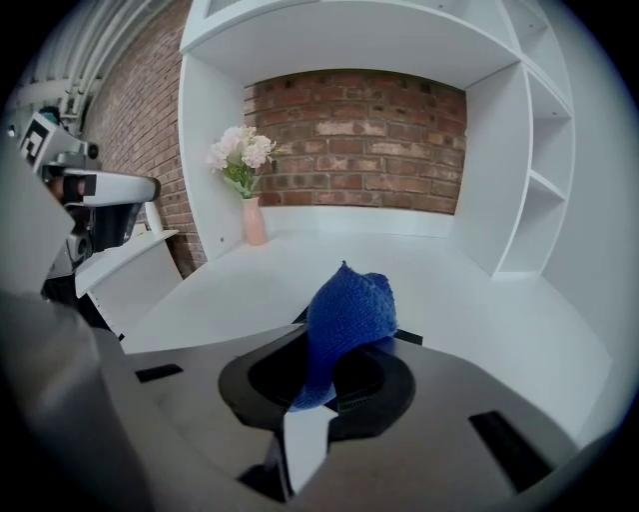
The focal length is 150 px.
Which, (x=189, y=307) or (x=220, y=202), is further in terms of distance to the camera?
(x=220, y=202)

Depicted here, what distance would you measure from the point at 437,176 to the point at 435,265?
354 mm

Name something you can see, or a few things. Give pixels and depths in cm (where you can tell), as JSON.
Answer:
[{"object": "rough brick wall", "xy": [360, 109]}, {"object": "blue knitted cloth", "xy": [348, 313], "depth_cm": 7.6}, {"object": "slim pink vase", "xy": [254, 222], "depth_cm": 38.6}]

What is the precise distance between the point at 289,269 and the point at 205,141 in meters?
0.36

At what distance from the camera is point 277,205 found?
0.57 m

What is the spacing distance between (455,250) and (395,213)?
21.7 cm

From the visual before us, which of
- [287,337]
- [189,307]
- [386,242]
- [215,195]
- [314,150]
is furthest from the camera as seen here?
[314,150]

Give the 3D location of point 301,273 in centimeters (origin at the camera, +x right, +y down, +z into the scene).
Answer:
(-4.1, 4.3, 29.7)

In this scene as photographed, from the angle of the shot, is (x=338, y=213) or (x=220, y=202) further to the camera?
(x=338, y=213)

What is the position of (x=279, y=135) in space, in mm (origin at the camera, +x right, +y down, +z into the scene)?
(-148, -406, 442)

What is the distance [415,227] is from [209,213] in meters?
0.60

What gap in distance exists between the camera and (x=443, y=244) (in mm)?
400

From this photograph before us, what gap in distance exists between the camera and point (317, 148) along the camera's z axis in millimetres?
451

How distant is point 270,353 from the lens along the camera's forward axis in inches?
2.45

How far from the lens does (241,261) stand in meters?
0.34

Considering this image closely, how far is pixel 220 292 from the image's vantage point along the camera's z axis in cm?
24.5

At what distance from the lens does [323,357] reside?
0.255 feet

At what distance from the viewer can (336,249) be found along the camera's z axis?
38.0 centimetres
